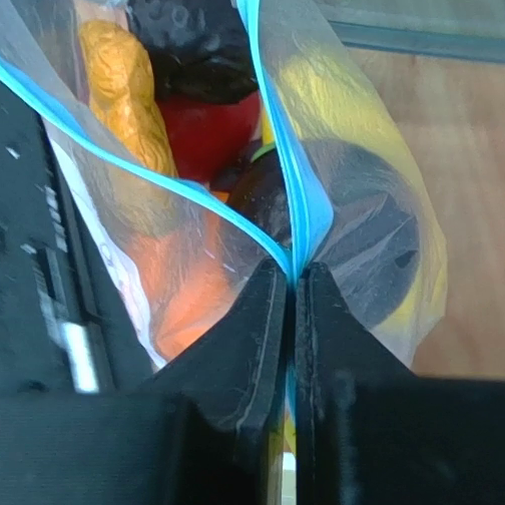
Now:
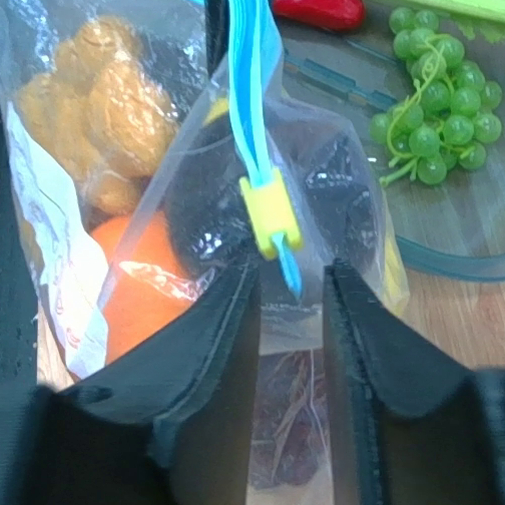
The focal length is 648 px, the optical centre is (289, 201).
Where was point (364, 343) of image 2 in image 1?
on the gripper
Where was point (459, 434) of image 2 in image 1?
on the gripper
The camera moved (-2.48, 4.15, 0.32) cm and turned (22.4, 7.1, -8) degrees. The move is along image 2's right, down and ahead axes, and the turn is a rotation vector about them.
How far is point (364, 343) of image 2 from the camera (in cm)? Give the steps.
In image 1: it moves with the camera, so can't triangulate
Depth: about 9.6 cm
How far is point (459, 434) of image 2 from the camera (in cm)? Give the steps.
In image 1: it moves with the camera, so can't triangulate
Depth: about 3.9 cm
